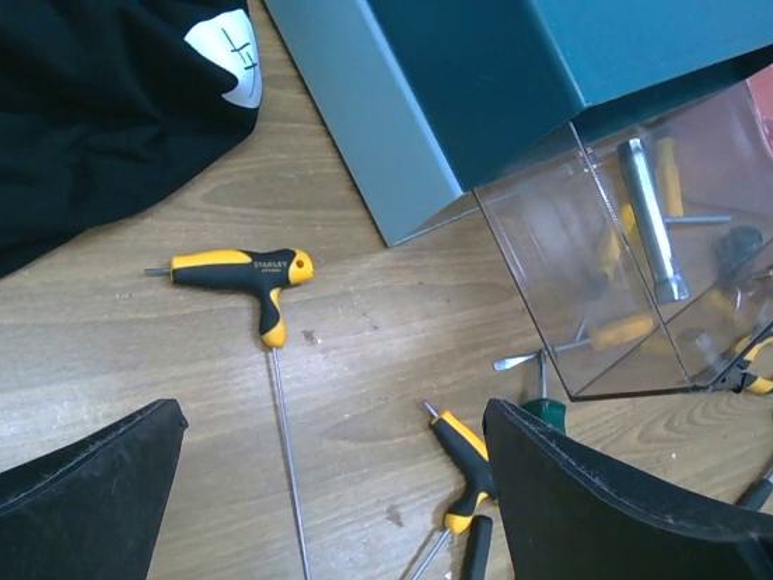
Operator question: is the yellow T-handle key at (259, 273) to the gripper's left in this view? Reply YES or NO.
YES
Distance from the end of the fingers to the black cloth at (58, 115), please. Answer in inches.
approx. 8.2 inches
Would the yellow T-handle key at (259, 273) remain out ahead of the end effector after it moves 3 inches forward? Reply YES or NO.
YES
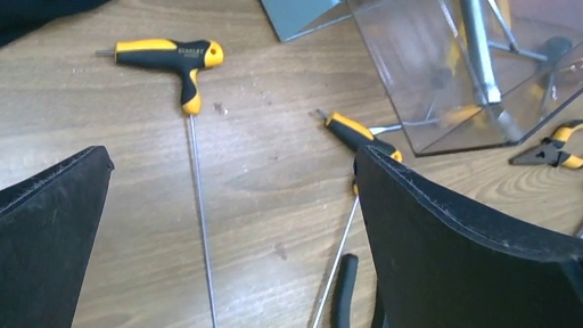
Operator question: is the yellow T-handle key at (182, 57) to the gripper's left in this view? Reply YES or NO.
YES
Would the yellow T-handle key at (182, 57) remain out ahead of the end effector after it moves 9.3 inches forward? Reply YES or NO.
NO
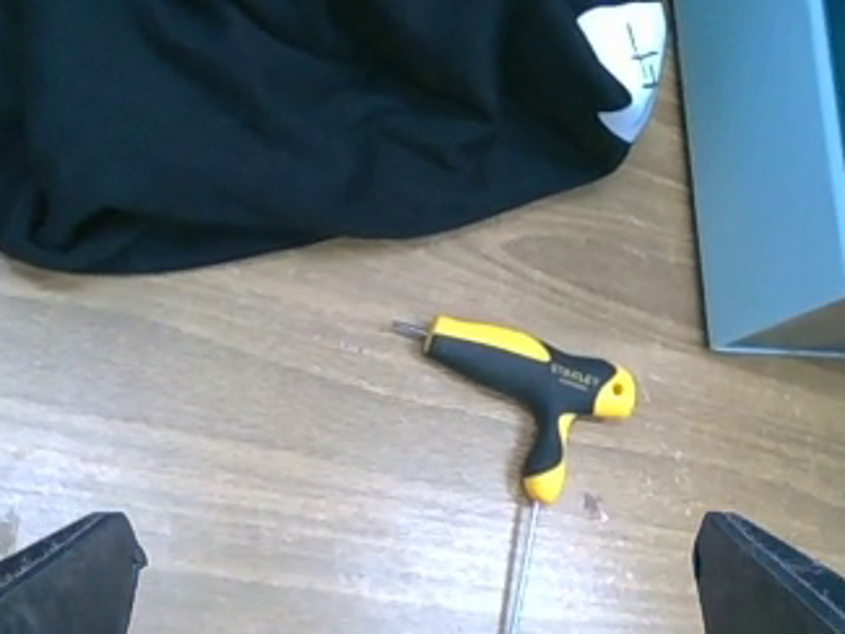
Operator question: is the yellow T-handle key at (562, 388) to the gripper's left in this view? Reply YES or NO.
NO
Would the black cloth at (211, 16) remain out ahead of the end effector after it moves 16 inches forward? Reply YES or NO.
NO
